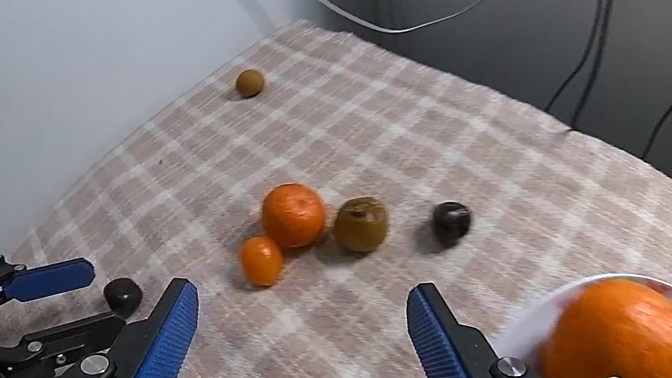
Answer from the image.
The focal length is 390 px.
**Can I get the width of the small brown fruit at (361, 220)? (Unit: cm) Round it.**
Around 3 cm across.

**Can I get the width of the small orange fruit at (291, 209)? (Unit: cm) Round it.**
Around 4 cm across.

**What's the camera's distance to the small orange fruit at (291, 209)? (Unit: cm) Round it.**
The depth is 23 cm.

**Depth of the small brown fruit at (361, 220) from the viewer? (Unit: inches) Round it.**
Approximately 8 in.

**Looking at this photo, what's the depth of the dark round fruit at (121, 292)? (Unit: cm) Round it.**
Depth: 22 cm.

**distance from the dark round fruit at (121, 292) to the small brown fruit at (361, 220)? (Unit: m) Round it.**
Just about 0.15 m.

